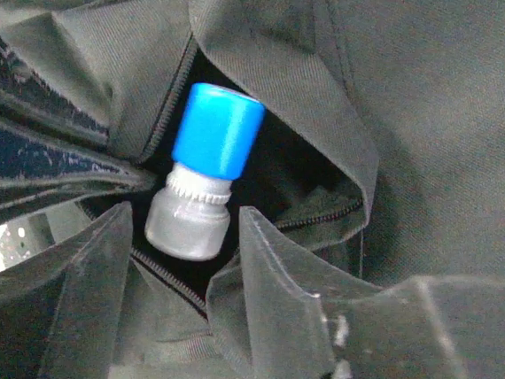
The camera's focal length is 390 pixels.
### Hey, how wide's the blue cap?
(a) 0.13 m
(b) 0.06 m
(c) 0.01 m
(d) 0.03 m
(d) 0.03 m

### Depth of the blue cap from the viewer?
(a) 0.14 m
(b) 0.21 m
(a) 0.14 m

